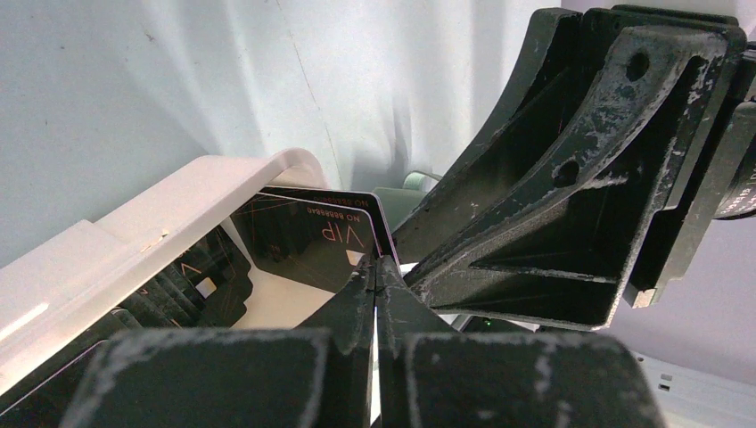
The gap between the jaw tips and the black VIP credit card at (308, 240) is about 34 mm.
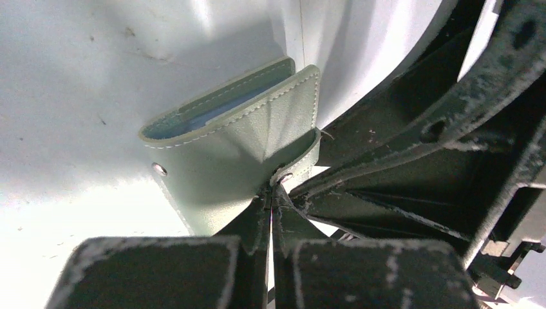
The gap between the jaw tips and the card holder at (221, 141) is about 51 mm.
